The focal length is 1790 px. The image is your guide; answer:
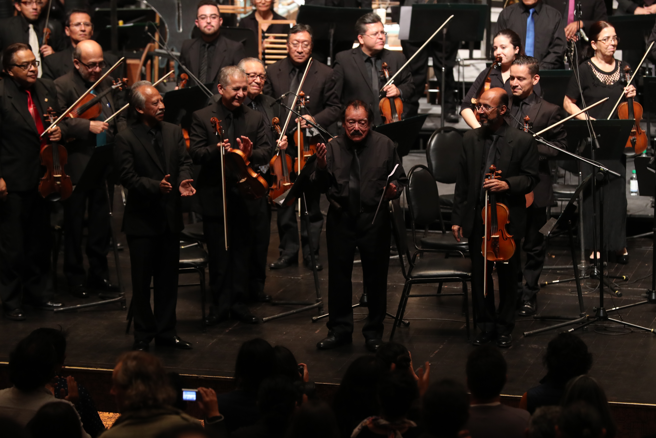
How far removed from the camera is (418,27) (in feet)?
54.1

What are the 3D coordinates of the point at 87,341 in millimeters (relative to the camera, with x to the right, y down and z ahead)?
(-1515, 768, 11285)

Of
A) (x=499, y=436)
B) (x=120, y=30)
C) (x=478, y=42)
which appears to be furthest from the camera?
(x=478, y=42)

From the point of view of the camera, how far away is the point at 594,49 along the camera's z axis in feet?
45.9

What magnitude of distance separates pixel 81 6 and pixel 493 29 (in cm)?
522

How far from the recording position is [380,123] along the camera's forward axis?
14.9 meters

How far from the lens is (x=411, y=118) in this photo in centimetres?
1242

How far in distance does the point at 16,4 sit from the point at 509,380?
7803mm

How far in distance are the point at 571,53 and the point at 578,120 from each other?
7.23 ft

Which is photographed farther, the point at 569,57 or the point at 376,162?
the point at 569,57

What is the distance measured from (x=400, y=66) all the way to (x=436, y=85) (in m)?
5.35

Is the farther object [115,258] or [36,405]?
[115,258]

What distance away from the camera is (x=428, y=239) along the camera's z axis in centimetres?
1245

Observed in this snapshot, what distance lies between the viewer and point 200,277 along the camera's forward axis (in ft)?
38.5

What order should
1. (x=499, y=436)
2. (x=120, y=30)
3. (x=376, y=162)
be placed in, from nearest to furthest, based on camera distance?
(x=499, y=436), (x=376, y=162), (x=120, y=30)

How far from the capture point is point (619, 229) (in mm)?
14272

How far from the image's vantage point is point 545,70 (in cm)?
1434

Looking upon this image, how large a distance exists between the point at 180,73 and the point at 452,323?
21.2 ft

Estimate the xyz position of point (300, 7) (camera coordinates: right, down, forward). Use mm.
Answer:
(-247, -1892, 16053)

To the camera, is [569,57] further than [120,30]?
No

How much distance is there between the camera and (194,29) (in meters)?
19.5

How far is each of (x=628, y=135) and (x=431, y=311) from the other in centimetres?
182

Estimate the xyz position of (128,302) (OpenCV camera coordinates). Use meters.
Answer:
(-1.45, 0.61, 13.05)
